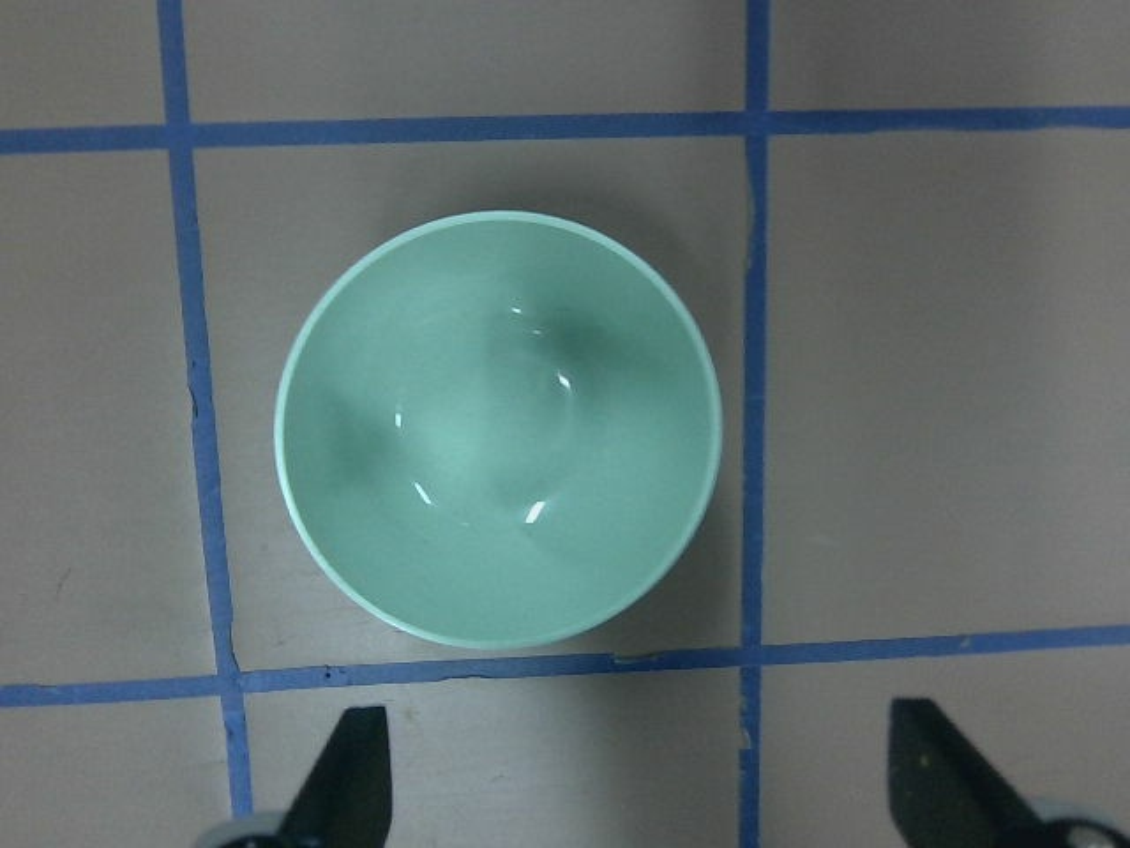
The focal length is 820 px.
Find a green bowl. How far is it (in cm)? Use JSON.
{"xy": [500, 410], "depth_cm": 34.7}
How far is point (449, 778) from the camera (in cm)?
38.5
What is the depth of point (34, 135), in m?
0.334
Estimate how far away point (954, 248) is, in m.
0.358
